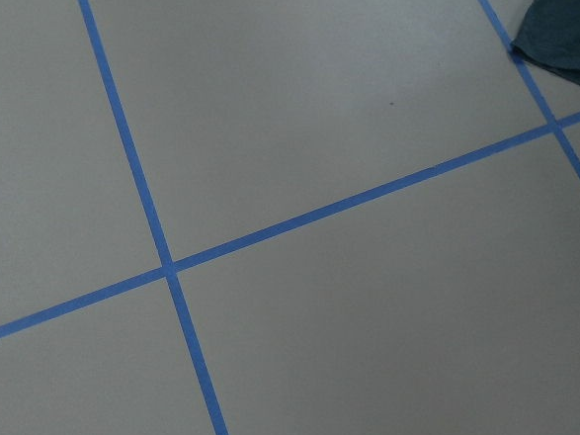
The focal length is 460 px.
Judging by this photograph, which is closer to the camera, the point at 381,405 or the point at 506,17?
the point at 381,405

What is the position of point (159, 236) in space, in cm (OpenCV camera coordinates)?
(-12.1, 1.8, 42.7)

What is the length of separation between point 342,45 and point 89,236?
315 mm

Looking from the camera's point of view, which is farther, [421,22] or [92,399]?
[421,22]

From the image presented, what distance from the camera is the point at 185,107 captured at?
460 mm

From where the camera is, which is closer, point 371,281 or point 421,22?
point 371,281

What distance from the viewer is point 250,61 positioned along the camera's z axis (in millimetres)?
474

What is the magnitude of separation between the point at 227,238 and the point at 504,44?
0.351 meters

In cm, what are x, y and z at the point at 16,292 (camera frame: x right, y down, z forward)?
(-24.7, 6.7, 41.2)

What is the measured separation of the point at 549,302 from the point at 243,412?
0.292 metres

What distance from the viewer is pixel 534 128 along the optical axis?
46.2 cm

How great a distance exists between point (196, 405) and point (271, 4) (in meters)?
0.405

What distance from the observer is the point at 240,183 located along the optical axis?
0.442m

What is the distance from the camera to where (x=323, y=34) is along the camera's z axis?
48.3 centimetres

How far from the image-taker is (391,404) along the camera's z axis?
0.394 metres

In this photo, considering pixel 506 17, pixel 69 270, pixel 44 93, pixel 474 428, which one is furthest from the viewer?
pixel 506 17

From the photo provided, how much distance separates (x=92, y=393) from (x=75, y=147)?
0.230 meters

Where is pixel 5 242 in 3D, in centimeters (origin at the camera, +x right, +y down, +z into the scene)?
(-26.4, 2.3, 42.3)

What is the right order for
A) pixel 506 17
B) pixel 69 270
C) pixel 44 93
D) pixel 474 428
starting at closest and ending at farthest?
pixel 474 428
pixel 69 270
pixel 44 93
pixel 506 17

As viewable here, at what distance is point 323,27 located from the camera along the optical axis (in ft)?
1.594

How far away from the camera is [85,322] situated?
0.406 metres

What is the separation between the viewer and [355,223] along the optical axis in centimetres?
43.4

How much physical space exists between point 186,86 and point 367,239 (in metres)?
0.237
